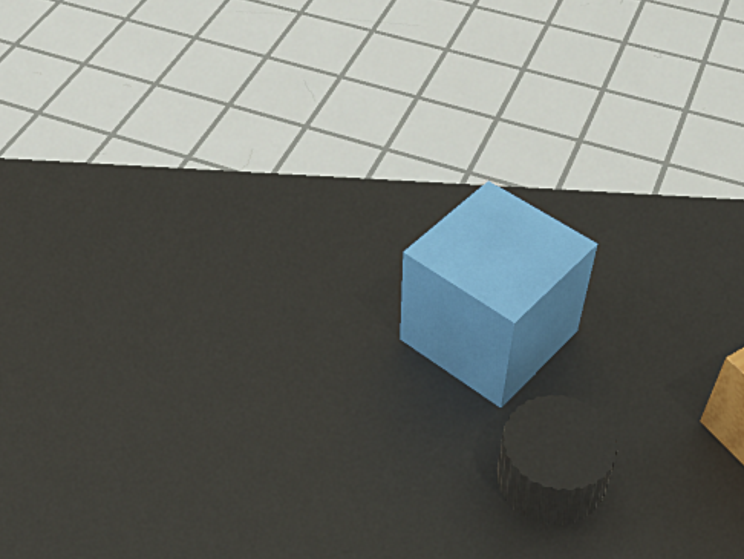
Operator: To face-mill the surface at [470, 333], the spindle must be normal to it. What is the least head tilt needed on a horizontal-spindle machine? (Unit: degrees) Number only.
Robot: 0
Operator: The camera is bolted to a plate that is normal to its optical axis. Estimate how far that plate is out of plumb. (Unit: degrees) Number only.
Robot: 48
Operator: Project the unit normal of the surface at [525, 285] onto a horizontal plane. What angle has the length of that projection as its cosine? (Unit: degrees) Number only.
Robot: 90
